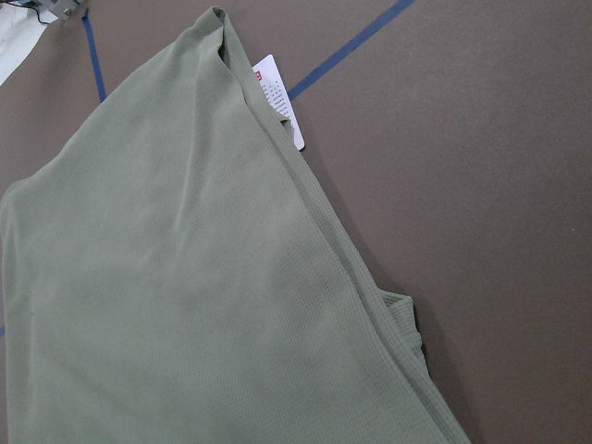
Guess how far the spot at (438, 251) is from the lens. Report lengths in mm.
~234 millimeters
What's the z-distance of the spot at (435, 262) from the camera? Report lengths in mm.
~233 millimeters
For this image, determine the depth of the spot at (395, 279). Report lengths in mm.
~241 millimeters
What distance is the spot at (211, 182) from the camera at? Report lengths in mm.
~336 millimeters
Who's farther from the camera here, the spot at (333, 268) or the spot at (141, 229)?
the spot at (141, 229)
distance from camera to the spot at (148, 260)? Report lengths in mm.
~345 millimeters
